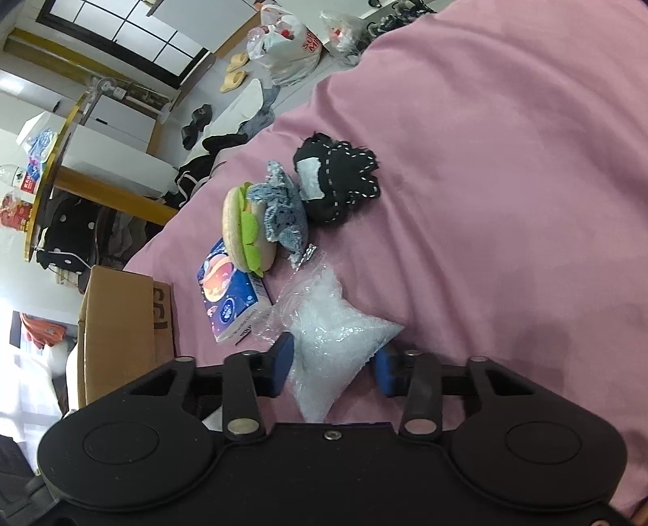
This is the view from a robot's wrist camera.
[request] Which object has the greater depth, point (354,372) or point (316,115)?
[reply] Point (316,115)
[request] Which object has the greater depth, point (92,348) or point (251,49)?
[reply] Point (251,49)
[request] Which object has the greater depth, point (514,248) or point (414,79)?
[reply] Point (414,79)
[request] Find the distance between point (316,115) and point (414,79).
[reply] Approximately 7.6 cm
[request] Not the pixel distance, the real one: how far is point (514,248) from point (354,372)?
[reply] Approximately 8.4 cm
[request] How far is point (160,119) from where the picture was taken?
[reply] Approximately 214.3 cm
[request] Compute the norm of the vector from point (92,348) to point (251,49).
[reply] Approximately 115.3 cm
